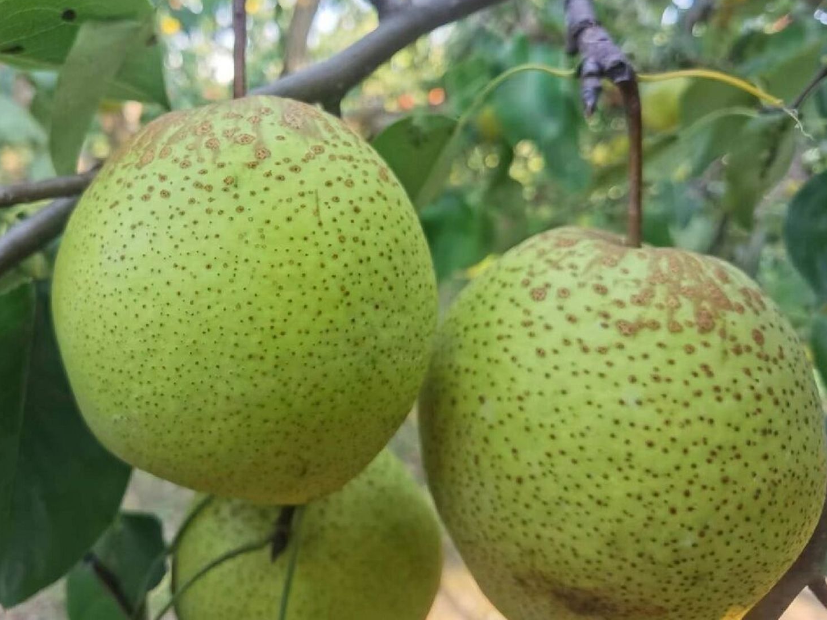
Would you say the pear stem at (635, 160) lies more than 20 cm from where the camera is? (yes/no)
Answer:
Yes.
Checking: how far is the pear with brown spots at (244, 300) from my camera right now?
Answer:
About 21.1 cm.
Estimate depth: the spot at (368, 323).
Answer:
About 21.8 cm.
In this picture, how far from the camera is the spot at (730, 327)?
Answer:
About 22.4 cm.
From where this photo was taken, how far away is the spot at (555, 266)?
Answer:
About 23.8 cm.
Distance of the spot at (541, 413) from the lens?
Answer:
About 22.4 cm.
